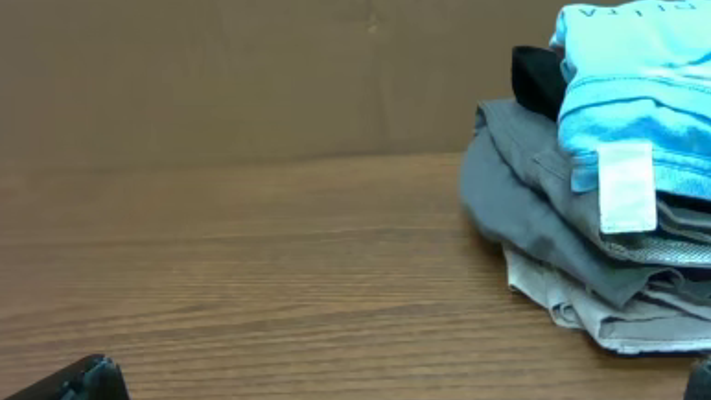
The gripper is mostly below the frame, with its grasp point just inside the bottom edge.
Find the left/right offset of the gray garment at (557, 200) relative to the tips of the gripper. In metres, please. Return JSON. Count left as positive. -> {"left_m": -0.090}
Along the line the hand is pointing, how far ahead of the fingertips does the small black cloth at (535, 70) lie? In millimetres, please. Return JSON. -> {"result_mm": 375}
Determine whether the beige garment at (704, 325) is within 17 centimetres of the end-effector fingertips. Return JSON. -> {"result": false}
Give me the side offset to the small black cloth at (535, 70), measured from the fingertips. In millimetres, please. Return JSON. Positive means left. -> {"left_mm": -97}
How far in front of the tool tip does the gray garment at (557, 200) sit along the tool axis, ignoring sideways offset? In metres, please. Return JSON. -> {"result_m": 0.248}
